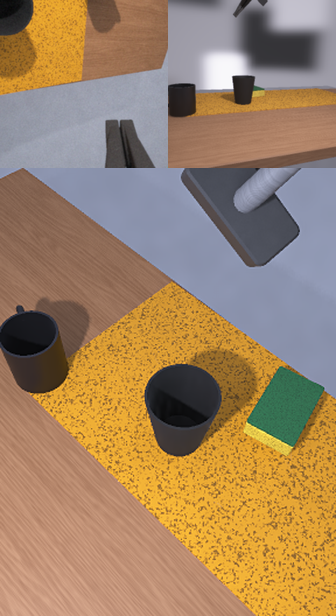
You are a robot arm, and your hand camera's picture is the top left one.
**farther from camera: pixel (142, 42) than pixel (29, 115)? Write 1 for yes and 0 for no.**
0

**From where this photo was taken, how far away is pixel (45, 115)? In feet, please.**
It's roughly 5.1 feet from the lens.

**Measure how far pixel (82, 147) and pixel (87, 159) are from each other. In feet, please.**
My estimate is 1.1 feet.

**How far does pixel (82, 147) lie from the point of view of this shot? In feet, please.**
It's about 6.8 feet away.

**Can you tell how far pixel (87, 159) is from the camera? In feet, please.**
Looks like 7.5 feet.

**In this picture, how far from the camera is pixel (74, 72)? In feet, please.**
Its depth is about 1.5 feet.

